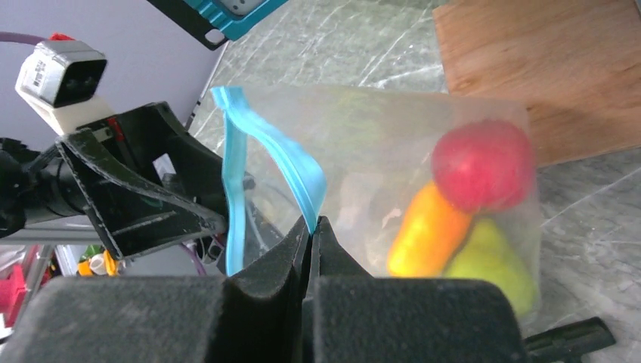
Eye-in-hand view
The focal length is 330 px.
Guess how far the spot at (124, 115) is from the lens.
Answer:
280 mm.
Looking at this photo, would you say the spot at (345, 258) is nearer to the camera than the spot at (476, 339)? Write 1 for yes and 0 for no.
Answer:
0
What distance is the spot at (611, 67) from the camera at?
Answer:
Depth: 293 mm.
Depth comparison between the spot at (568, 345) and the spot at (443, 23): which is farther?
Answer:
I think the spot at (443, 23).
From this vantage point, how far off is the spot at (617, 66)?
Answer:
It's roughly 291 mm from the lens.
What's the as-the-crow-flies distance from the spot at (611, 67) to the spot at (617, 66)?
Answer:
~5 mm
